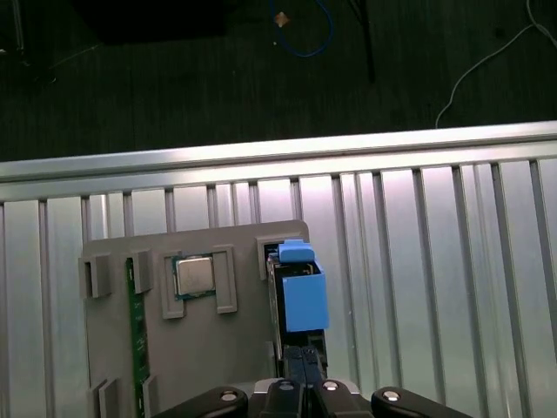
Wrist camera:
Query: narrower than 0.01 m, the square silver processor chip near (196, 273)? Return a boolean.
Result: False
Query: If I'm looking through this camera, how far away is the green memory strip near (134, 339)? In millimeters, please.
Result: Relative to the camera, the green memory strip near (134, 339) sits at a depth of 283 mm.
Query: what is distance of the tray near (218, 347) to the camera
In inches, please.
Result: The depth of the tray near (218, 347) is 12.1 in.
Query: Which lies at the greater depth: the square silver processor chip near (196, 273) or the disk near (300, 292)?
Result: For the square silver processor chip near (196, 273) versus the disk near (300, 292), the deeper object is the square silver processor chip.
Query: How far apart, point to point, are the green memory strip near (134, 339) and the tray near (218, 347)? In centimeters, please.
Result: Measured in 3D, the distance from the green memory strip near (134, 339) to the tray near (218, 347) is 7.1 cm.
